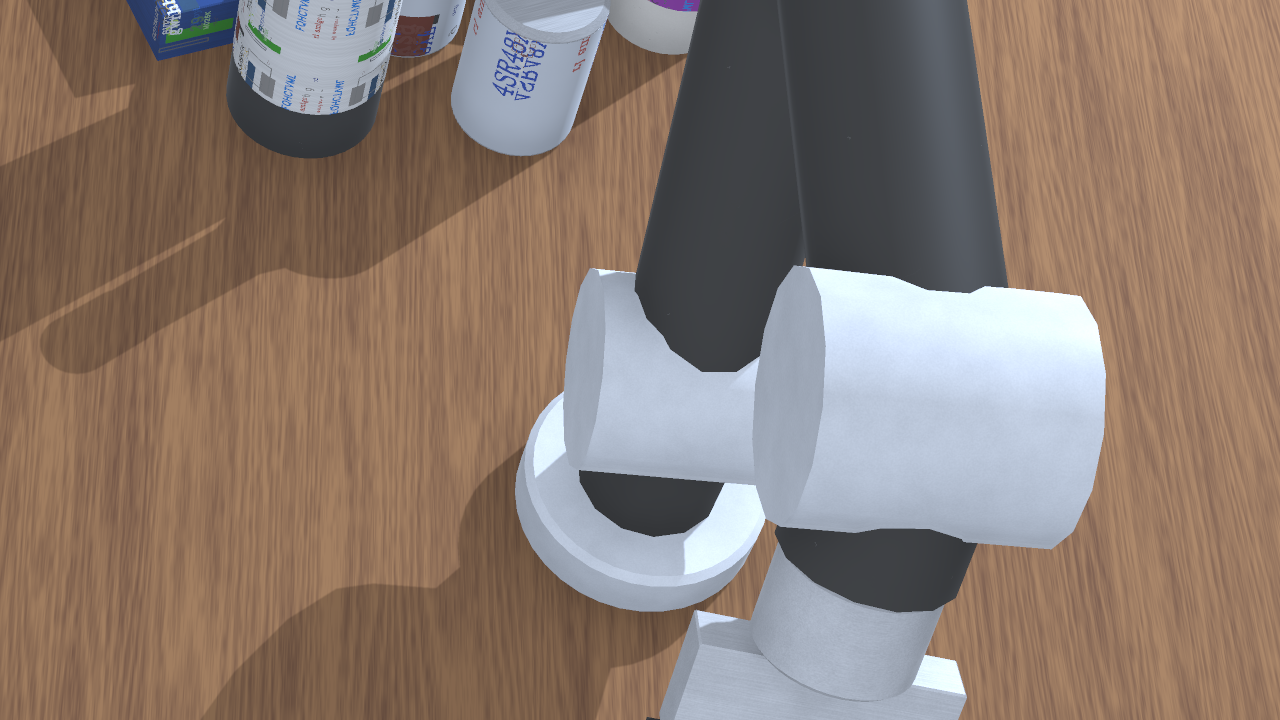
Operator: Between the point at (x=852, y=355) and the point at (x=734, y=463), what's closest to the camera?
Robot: Looking at the point at (x=852, y=355) and the point at (x=734, y=463), what sits nearer the lens is the point at (x=852, y=355).
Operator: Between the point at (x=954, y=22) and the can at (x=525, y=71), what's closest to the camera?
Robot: Looking at the point at (x=954, y=22) and the can at (x=525, y=71), what sits nearer the lens is the point at (x=954, y=22).
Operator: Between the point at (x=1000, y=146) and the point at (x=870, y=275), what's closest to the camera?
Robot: Looking at the point at (x=1000, y=146) and the point at (x=870, y=275), what sits nearer the lens is the point at (x=870, y=275).
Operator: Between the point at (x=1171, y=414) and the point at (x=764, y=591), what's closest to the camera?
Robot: Looking at the point at (x=1171, y=414) and the point at (x=764, y=591), what sits nearer the lens is the point at (x=764, y=591).
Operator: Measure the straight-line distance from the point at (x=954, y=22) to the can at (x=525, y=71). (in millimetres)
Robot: A string stretched from the point at (x=954, y=22) to the can at (x=525, y=71) would measure 452mm.
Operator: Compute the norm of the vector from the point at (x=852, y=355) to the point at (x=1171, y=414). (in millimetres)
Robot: The point at (x=852, y=355) and the point at (x=1171, y=414) sit about 620mm from each other.
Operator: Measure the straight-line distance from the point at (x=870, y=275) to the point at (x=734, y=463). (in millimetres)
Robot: From the point at (x=870, y=275) to the point at (x=734, y=463) it is 305mm.
